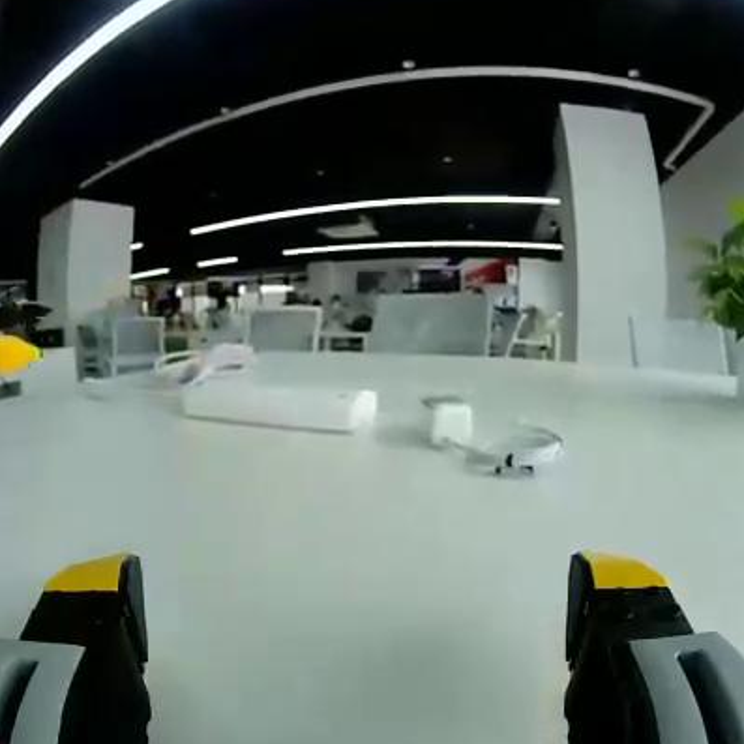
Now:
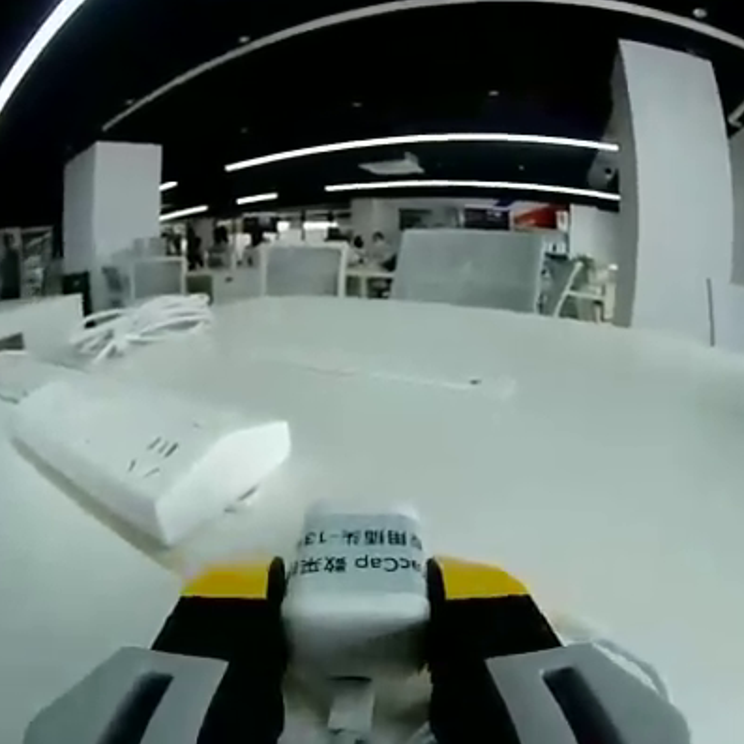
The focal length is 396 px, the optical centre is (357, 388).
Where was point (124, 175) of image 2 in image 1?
[97, 233]
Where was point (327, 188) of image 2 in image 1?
[284, 252]
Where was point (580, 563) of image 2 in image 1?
[516, 433]
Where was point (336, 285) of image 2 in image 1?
[311, 344]
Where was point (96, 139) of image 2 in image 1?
[73, 196]
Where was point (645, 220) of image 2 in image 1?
[583, 264]
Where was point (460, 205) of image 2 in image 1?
[413, 266]
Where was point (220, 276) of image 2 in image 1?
[195, 337]
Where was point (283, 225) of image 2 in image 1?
[242, 289]
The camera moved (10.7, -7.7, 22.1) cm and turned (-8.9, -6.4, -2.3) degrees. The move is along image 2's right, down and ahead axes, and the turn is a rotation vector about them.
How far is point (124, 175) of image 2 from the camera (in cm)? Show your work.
Match in image 1: (97, 233)
Lens distortion: too large to triangulate
Depth ~ 390.0 cm
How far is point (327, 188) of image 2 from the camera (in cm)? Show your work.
Match in image 1: (284, 252)
Lens distortion: too large to triangulate
Depth ~ 466.6 cm
